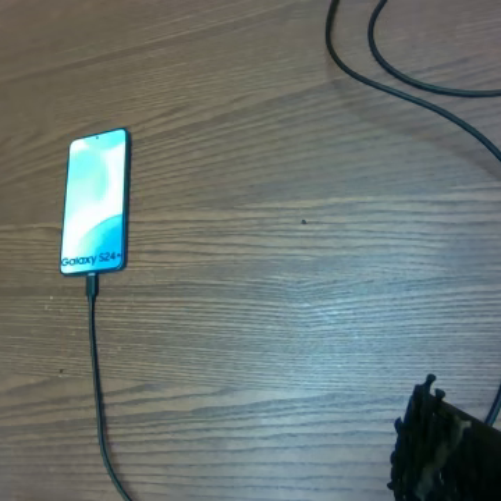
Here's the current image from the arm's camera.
What is the remaining forward travel for the fingers to reach the charger at (93, 350)? -> 28.2 centimetres along the approach axis.
The charger at (93, 350) is on the left or the right of the end effector? -> I'd say left.
